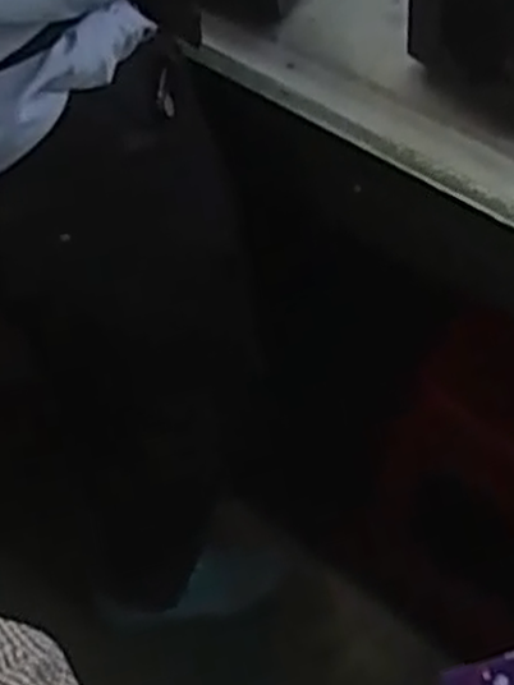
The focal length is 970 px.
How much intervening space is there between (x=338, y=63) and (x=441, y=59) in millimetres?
115

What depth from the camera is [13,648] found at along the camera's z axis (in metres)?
0.351

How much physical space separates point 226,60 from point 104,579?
81.8 centimetres

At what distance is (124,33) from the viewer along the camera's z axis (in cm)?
64.8

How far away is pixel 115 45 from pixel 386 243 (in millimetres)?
367

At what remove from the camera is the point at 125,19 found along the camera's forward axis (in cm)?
64.5

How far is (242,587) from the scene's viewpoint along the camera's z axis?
1.346 metres

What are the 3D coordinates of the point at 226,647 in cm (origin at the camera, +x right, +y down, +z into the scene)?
(-4.1, 42.2, 133.7)

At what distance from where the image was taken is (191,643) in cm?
134.1

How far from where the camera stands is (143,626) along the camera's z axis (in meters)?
1.351

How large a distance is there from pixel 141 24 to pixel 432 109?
283 mm

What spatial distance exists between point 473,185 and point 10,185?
35.1cm

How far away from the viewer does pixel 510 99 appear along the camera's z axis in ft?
2.461

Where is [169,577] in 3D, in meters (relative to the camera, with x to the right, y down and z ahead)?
(-0.116, 0.315, 1.306)

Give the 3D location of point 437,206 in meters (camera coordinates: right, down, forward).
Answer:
(0.163, -0.122, 0.869)

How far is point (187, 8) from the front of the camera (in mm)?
869

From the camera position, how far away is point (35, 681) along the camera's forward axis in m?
0.343
